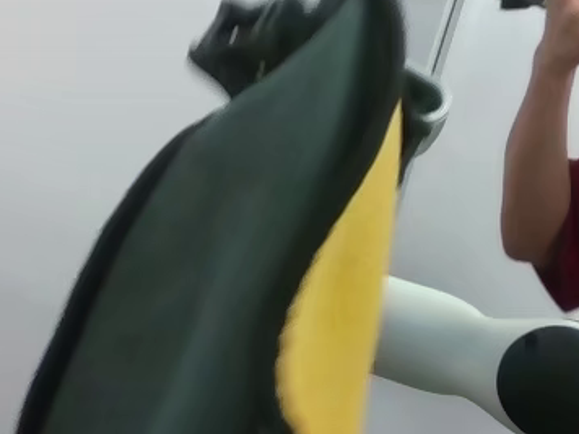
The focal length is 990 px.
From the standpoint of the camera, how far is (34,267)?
0.765 m

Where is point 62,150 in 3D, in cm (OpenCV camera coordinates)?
(-17.6, -5.2, 77.2)

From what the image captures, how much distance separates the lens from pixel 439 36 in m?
1.306

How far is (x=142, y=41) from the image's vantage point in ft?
2.590

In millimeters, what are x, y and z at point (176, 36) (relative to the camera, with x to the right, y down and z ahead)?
(-90, -144, 797)

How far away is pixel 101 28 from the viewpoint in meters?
0.780

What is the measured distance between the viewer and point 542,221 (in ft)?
3.251

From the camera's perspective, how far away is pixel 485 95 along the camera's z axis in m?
1.393

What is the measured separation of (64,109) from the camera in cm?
77.2

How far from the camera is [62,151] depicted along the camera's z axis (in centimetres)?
77.2

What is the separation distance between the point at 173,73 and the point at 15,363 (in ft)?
0.850

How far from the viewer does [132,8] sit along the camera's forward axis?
2.582ft

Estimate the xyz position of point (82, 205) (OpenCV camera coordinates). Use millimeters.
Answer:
(-162, -9, 775)
